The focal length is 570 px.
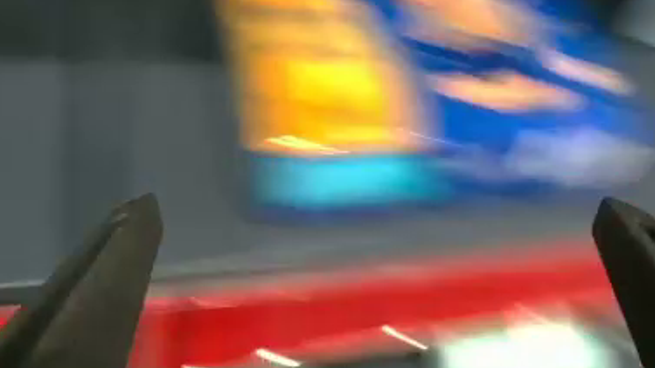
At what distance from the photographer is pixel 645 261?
0.332 feet

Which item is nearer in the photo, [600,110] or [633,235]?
[633,235]

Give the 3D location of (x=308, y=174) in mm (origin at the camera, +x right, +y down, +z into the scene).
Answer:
(-8, -4, 222)

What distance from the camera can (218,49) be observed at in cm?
31.4

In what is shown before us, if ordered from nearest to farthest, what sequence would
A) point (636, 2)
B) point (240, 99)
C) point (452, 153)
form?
1. point (452, 153)
2. point (240, 99)
3. point (636, 2)

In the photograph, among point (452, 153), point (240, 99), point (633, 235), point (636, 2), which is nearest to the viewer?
point (633, 235)

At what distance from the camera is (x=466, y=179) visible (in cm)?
24.6

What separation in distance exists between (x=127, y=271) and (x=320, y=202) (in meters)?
0.14

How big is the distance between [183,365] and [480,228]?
0.15 m

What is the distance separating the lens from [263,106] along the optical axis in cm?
22.7

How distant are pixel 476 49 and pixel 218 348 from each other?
0.572 ft

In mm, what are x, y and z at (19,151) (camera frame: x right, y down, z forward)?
(-138, -14, 254)

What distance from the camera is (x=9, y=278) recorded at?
0.22 metres

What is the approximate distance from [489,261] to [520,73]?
84 mm

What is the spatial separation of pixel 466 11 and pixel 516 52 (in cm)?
3.3

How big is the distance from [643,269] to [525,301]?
173 mm

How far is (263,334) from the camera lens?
0.783 ft

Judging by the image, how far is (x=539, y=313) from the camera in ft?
0.90

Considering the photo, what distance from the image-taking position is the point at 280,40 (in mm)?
246

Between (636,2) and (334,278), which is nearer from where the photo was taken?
(334,278)

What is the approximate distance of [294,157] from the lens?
0.22 metres

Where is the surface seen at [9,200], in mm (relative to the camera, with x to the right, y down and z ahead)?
(-135, 7, 238)

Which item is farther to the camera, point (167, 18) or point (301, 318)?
point (167, 18)
